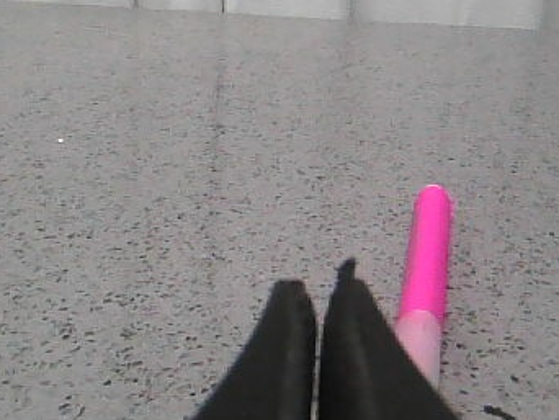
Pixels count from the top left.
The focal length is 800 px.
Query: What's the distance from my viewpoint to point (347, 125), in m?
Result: 0.441
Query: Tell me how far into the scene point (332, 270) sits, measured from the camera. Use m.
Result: 0.313
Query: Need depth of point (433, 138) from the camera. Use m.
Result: 0.428
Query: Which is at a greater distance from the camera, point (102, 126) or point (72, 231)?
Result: point (102, 126)
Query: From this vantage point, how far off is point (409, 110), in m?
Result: 0.464
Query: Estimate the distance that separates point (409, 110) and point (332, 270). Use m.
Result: 0.180
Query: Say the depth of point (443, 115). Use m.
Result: 0.460
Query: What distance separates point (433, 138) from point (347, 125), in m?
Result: 0.048
